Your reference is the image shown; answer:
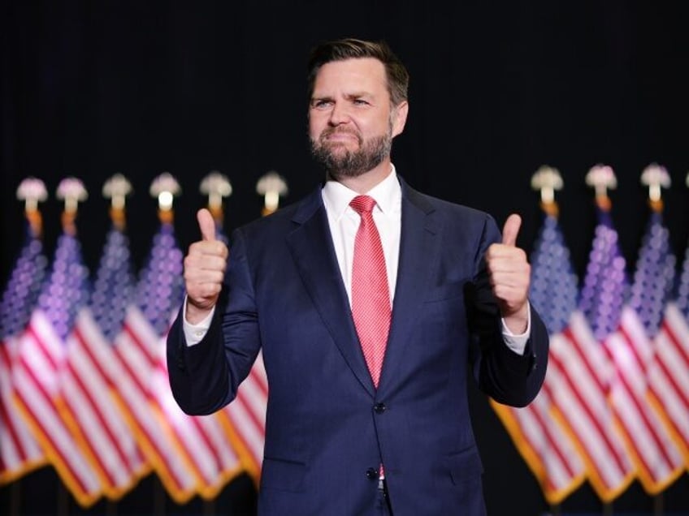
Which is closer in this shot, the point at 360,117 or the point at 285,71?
the point at 360,117

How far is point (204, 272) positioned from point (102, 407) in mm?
3479

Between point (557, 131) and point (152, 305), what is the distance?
2.48 metres

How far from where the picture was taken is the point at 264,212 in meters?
4.88

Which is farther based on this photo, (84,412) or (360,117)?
(84,412)

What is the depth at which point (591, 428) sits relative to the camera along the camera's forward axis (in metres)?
4.62

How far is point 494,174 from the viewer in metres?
4.83

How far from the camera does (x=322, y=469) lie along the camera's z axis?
62.2 inches

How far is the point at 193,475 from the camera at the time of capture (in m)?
4.72

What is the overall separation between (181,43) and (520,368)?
394 cm

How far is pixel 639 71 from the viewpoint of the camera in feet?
16.3

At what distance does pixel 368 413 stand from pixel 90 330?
11.7ft

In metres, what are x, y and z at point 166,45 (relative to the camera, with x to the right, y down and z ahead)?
(-1.03, -1.23, 5.02)

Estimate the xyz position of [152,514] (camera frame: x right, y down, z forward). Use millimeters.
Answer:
(-1079, 1444, 4879)

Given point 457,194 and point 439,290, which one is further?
point 457,194

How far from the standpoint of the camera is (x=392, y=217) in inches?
70.2

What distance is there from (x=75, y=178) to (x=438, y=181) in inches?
81.1

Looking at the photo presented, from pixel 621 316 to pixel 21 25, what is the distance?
3.78 meters

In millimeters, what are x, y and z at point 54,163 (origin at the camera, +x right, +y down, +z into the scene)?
(-1669, -544, 4992)

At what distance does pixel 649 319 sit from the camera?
15.6ft

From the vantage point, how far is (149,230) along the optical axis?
4.97m
